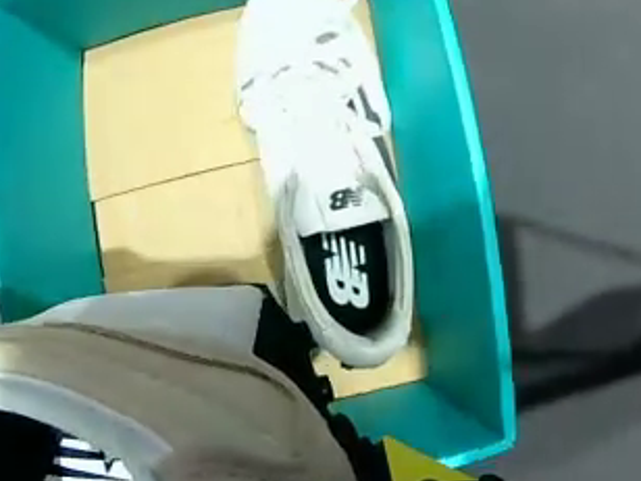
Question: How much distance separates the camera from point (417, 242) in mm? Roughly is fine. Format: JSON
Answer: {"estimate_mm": 338}

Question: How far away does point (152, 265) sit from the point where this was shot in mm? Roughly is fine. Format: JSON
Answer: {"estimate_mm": 354}

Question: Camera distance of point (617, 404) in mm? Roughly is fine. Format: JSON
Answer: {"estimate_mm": 383}

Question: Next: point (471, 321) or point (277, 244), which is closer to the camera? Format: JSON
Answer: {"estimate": "point (471, 321)"}

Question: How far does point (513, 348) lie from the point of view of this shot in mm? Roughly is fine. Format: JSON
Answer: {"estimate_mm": 376}

